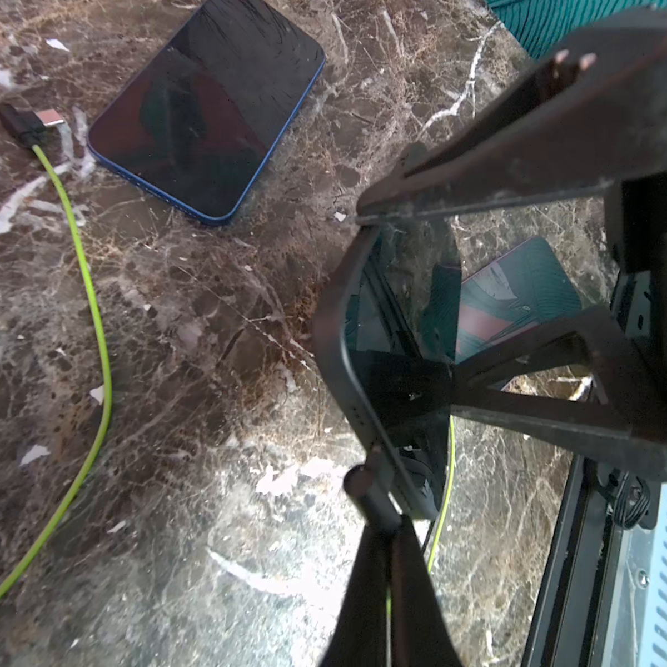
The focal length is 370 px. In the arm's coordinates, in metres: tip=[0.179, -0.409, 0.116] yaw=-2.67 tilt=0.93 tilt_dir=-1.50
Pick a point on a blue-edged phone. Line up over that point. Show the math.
Blue-edged phone: at (188, 130)
Spot straight below the gripper: (292, 507)
Gap right in the picture: about -0.073 m
Gap up in the picture: about 0.171 m
Picture right, in the arm's axes = (cos(yaw), sin(yaw)) = (cos(-2.67), sin(-2.67)) = (-0.891, -0.454)
Picture up, in the arm's axes = (-sin(yaw), cos(yaw)) = (0.454, -0.891)
Move = gap right * picture right + gap up * picture up = -0.073 * (-0.891, -0.454) + 0.171 * (0.454, -0.891) = (0.143, -0.119) m
Goal = tip + move = (0.179, -0.409) + (0.143, -0.119) = (0.322, -0.528) m
Distance to move = sqrt(0.143^2 + (-0.119)^2) = 0.186 m
Lined up before moving (within 0.02 m)? 0.186 >= 0.02, so no
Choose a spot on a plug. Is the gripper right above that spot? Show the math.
Plug: at (25, 126)
Spot straight below the gripper: (292, 507)
Gap right in the picture: about -0.133 m
Gap up in the picture: about 0.146 m
Picture right, in the arm's axes = (cos(yaw), sin(yaw)) = (cos(-2.67), sin(-2.67)) = (-0.891, -0.454)
Picture up, in the arm's axes = (-sin(yaw), cos(yaw)) = (0.454, -0.891)
Move = gap right * picture right + gap up * picture up = -0.133 * (-0.891, -0.454) + 0.146 * (0.454, -0.891) = (0.185, -0.070) m
Goal = tip + move = (0.179, -0.409) + (0.185, -0.070) = (0.364, -0.479) m
Distance to move = sqrt(0.185^2 + (-0.070)^2) = 0.198 m
Lined up (within 0.02 m)? 0.198 >= 0.02, so no
